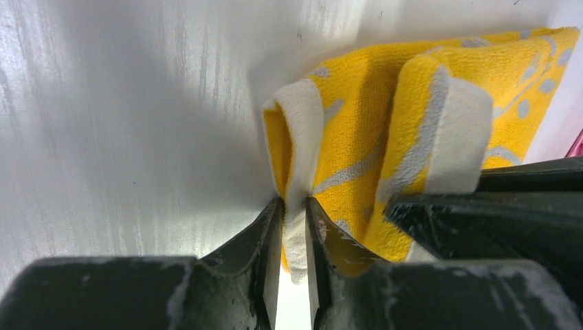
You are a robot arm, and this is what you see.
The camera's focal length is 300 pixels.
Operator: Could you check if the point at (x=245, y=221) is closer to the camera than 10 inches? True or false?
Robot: True
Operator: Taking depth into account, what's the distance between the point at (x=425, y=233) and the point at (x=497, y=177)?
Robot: 1.3 inches
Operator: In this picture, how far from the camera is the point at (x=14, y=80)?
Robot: 3.0 inches
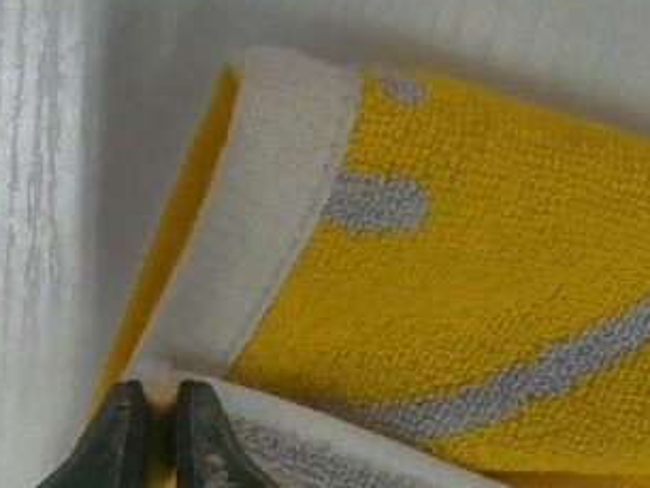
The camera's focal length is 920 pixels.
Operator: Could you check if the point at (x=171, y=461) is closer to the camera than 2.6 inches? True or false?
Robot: False
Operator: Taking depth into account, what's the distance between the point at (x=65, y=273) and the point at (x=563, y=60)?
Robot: 3.5 inches
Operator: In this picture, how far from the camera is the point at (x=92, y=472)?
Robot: 3.9 inches
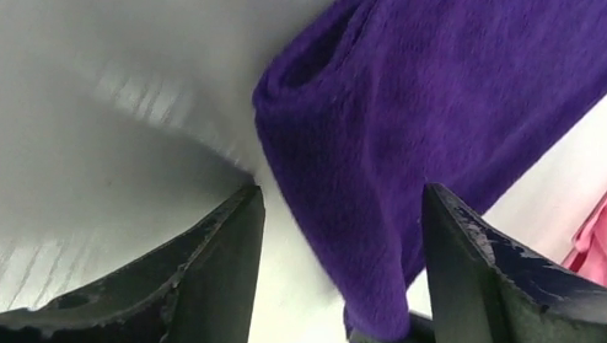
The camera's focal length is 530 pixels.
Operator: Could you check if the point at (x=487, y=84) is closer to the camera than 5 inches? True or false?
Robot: False
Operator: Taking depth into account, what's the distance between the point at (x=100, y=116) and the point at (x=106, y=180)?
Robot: 0.7 inches
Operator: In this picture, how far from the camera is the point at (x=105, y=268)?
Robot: 5.2 inches
